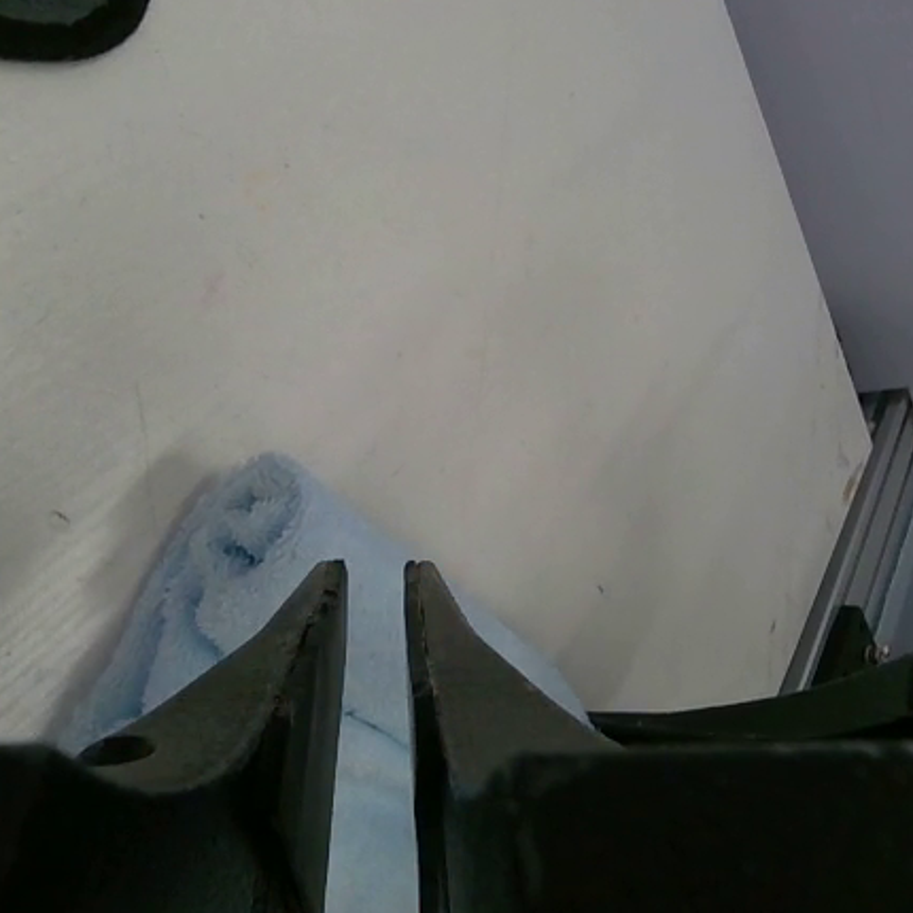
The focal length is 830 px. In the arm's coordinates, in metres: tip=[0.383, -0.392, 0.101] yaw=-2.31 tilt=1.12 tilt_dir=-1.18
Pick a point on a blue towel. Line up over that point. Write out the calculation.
Blue towel: pixel (266, 523)
Where the gripper would land: (161, 554)
Gap right in the picture: about 0.027 m
Gap up in the picture: about 0.009 m
Picture right, in the arm's axes = (cos(yaw), sin(yaw)) = (cos(-2.31), sin(-2.31)) = (-0.674, -0.739)
Picture up, in the arm's axes = (-sin(yaw), cos(yaw)) = (0.739, -0.674)
Move = gap right * picture right + gap up * picture up = 0.027 * (-0.674, -0.739) + 0.009 * (0.739, -0.674) = (-0.012, -0.026) m
New position = tip + move = (0.383, -0.392) + (-0.012, -0.026) = (0.371, -0.418) m
Distance to move = sqrt((-0.012)^2 + (-0.026)^2) = 0.029 m
Already lined up (within 0.02 m)? 0.029 >= 0.02, so no
